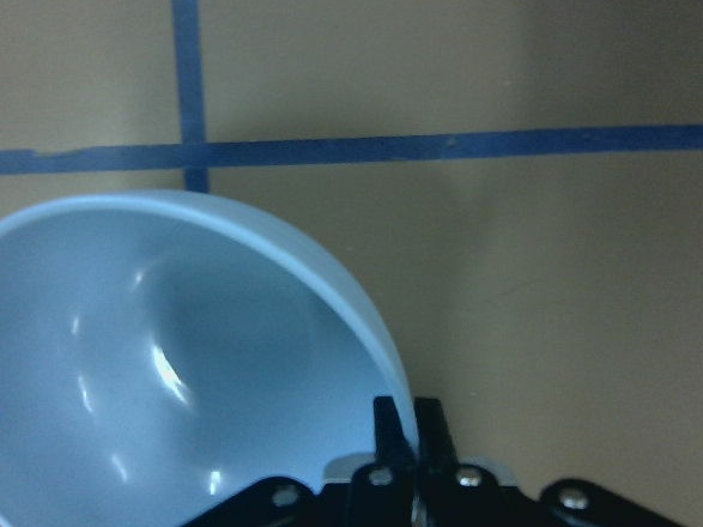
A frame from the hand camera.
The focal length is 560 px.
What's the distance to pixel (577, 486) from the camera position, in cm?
11 cm
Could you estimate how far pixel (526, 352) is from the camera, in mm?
240 mm
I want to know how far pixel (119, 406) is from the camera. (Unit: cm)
20 cm
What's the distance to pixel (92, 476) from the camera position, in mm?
189 mm
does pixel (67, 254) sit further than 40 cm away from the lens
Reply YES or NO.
NO
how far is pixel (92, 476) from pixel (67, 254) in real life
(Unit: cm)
7 cm
